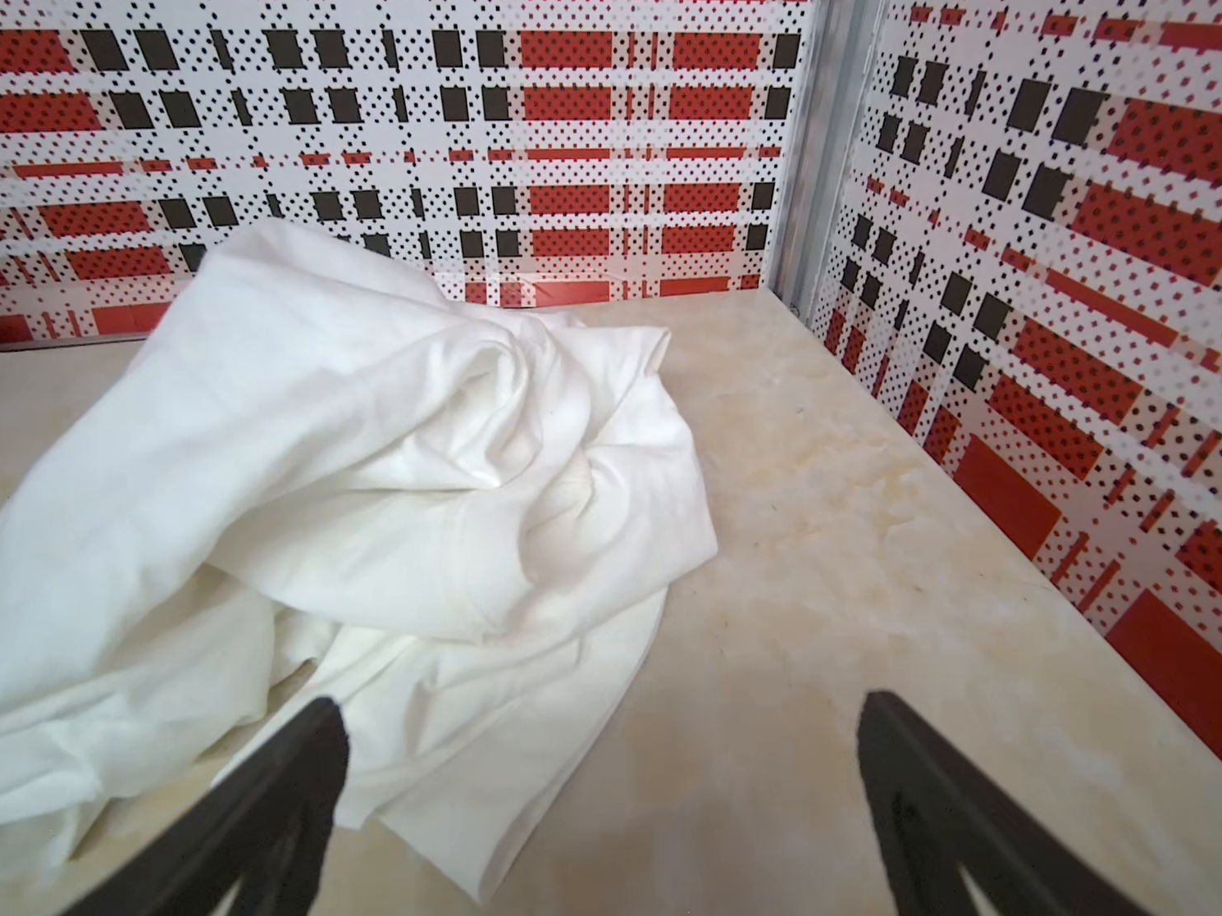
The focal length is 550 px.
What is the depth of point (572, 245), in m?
0.486
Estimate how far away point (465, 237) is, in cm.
47.3
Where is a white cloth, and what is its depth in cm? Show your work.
Position in the image: (371, 478)
Edge pixels: (69, 431), (574, 768)
Apparent size = sqrt((574 - 69)^2 + (768 - 431)^2) = 607 px
Physical size: about 18.3 cm
Depth = focal length * physical size / apparent size = 550 * 18.3 / 607 = 16.6 cm
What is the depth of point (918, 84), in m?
0.368
